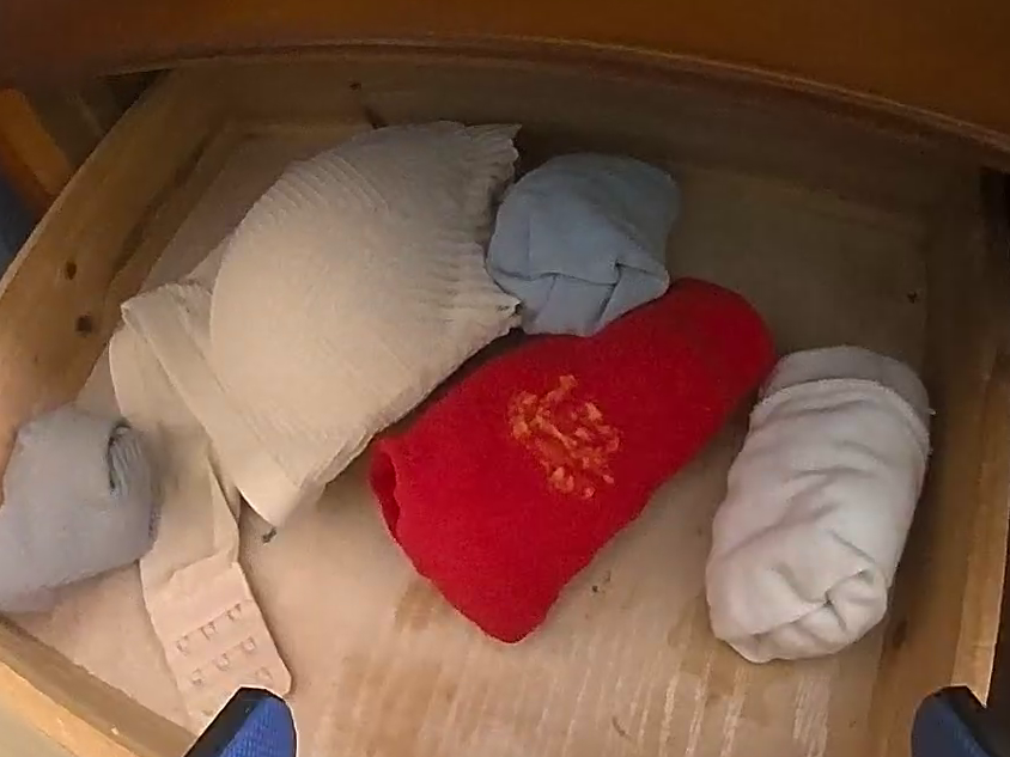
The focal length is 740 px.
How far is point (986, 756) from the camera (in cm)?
8.3
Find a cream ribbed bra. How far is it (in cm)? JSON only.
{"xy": [345, 313], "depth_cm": 20.5}
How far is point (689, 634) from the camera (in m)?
0.22
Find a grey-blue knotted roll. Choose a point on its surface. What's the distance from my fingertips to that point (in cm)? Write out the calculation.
Where the fingertips would meet: at (612, 688), depth ≈ 12.9 cm
Grey-blue knotted roll: at (585, 242), depth ≈ 20.8 cm
Ahead = object depth − fingertip depth = 20.8 − 12.9 = 7.9 cm
Right of the fingertips ≈ -0.7 cm
Down from the fingertips ≈ -10.7 cm
Distance = √(ahead² + right² + down²) = √(7.9² + (-0.7)² + (-10.7)²) = 13.3 cm
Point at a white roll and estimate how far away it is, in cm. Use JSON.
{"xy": [817, 505], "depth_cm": 17.6}
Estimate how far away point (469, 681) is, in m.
0.21
